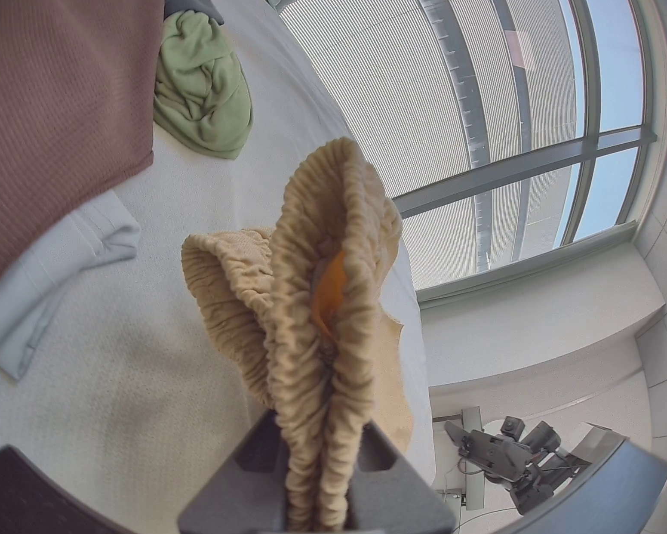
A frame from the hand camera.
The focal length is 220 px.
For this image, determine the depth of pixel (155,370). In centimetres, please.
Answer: 7.9cm.
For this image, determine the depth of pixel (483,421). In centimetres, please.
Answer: 176.1cm.
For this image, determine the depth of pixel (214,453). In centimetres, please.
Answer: 8.7cm.
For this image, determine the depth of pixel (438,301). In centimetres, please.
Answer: 199.6cm.
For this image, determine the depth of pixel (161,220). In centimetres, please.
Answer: 10.0cm.
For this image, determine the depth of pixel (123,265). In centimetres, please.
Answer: 7.7cm.
